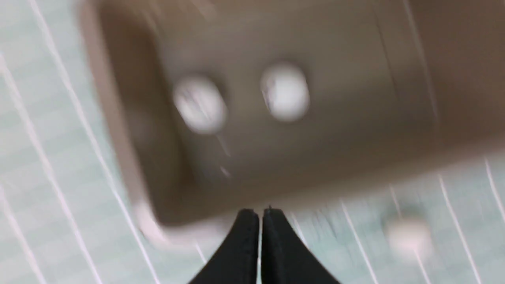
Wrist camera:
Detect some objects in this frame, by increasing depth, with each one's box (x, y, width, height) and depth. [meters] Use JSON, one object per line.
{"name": "white round object", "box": [174, 76, 53, 58], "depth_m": 0.293}
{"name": "white round object", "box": [261, 63, 49, 59], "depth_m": 0.320}
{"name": "brown cardboard box", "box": [80, 0, 425, 228], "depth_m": 0.341}
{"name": "white round object", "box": [385, 217, 48, 45], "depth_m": 0.348}

